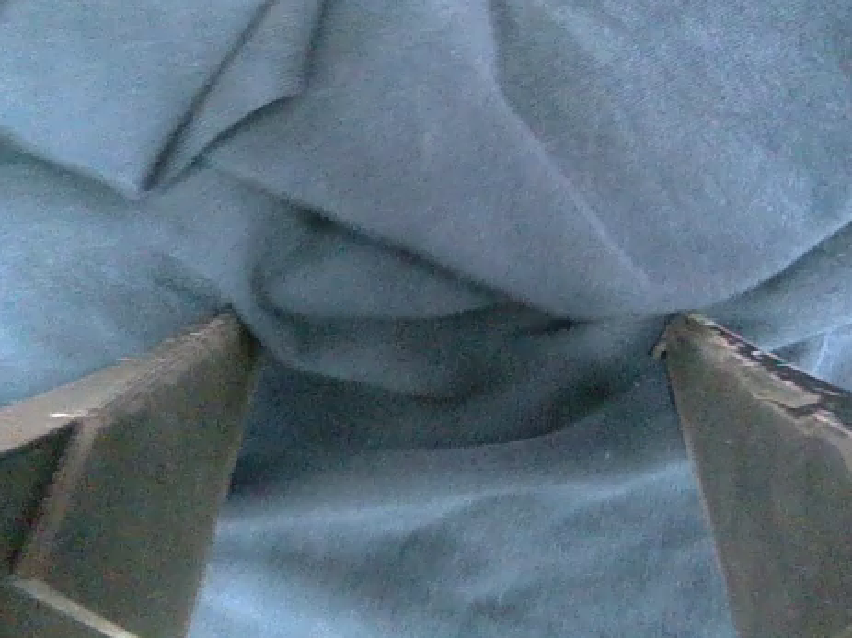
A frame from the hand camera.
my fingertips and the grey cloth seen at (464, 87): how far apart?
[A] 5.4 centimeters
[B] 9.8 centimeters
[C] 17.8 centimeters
[A]

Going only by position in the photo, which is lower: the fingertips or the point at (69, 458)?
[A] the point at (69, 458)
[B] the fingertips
[A]

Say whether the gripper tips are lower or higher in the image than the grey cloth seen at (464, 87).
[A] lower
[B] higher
[A]

